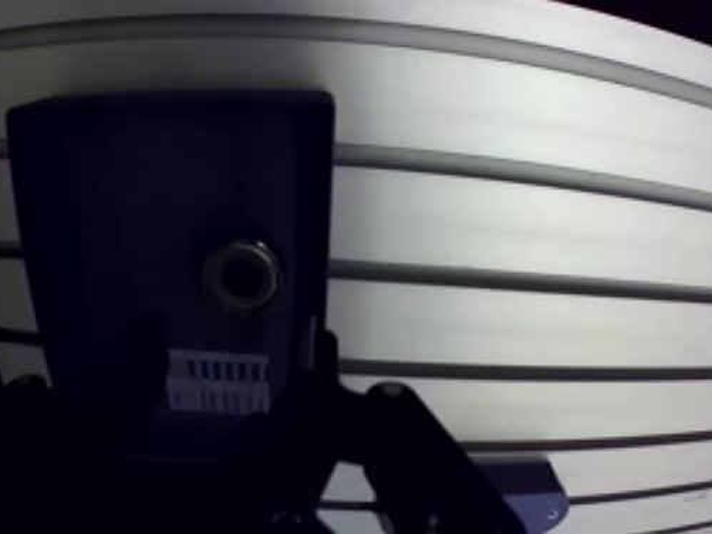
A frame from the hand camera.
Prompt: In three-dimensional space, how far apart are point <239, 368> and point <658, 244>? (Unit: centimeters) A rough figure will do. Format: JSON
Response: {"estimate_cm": 21}

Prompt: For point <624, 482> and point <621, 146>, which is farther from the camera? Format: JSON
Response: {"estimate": "point <624, 482>"}

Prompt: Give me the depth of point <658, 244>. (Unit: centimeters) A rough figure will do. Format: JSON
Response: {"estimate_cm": 24}

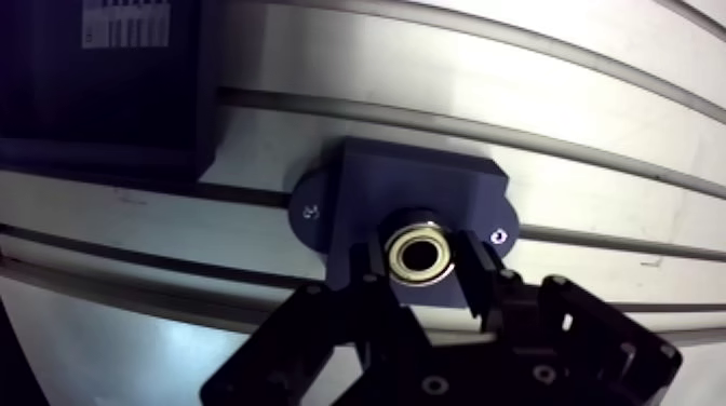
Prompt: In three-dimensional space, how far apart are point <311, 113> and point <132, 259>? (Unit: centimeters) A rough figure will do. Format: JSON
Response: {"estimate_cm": 14}

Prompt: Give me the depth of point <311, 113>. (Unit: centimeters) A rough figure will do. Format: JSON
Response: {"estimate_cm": 19}

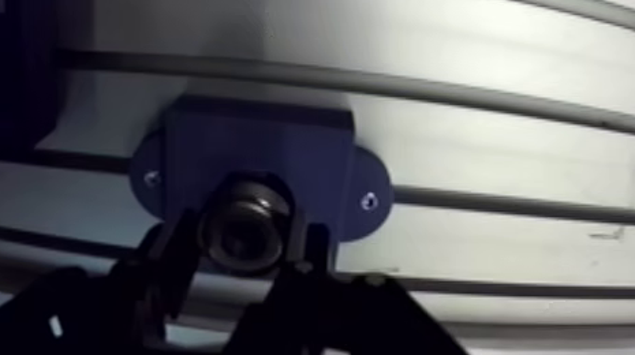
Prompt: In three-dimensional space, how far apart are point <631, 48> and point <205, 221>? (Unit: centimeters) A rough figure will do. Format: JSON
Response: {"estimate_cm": 20}

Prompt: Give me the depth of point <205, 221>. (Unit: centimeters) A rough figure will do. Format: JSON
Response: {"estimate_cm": 18}

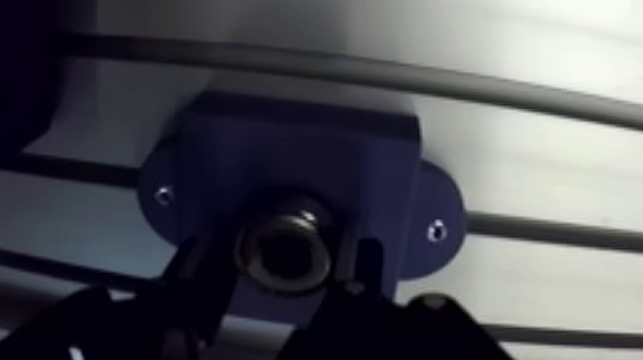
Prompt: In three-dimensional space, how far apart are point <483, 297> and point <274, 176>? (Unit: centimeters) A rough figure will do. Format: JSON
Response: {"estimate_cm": 10}

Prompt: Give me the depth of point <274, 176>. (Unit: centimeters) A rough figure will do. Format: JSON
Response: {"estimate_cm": 18}

